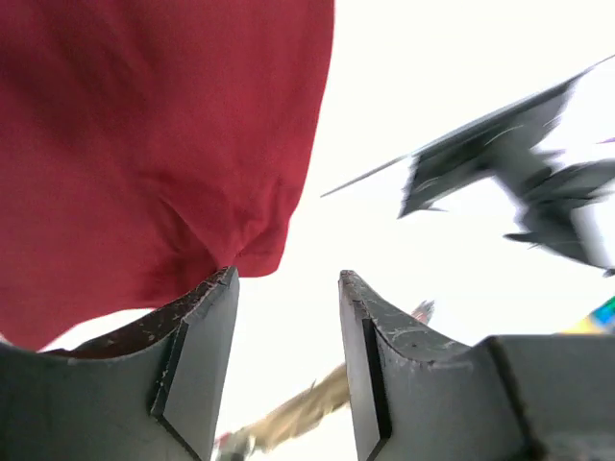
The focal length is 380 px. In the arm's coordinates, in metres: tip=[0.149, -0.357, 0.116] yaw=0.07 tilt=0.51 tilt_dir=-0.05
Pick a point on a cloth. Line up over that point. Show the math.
Cloth: at (144, 145)
Spot straight below the gripper: (202, 135)
Offset right in the picture ≈ -0.029 m
Offset up in the picture ≈ 0.003 m
Picture right, in the arm's axes = (cos(yaw), sin(yaw)) = (cos(0.07), sin(0.07)) = (0.998, 0.070)
Picture up, in the arm's axes = (-sin(yaw), cos(yaw)) = (-0.070, 0.998)
Move = offset right × picture right + offset up × picture up = -0.029 × (0.998, 0.070) + 0.003 × (-0.070, 0.998) = (-0.029, 0.001) m
New position = tip + move = (0.149, -0.357) + (-0.029, 0.001) = (0.120, -0.356) m
Distance to move = √((-0.029)² + 0.001²) = 0.029 m
Lined up before moving (within 0.02 m)? 0.029 ≥ 0.02, so no
